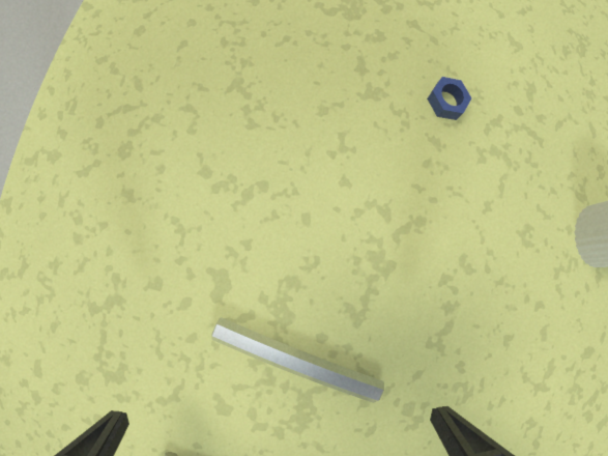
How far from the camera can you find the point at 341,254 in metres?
0.152

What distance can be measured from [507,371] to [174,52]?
0.205 metres

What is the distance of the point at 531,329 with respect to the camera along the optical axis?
15.1 cm

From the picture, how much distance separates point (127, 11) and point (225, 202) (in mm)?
112

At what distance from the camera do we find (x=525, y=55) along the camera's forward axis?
16.7cm

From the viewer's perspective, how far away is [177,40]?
0.160m

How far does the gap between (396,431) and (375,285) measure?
0.205ft

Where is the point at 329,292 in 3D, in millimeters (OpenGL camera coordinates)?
(10, -25, -150)

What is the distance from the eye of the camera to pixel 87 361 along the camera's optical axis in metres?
0.142

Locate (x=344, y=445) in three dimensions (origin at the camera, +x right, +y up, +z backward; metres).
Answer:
(0.017, -0.088, -0.143)

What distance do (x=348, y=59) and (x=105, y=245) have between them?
0.430 feet

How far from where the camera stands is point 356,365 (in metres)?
0.147

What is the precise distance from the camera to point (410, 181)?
15.6cm

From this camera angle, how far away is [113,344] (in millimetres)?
144
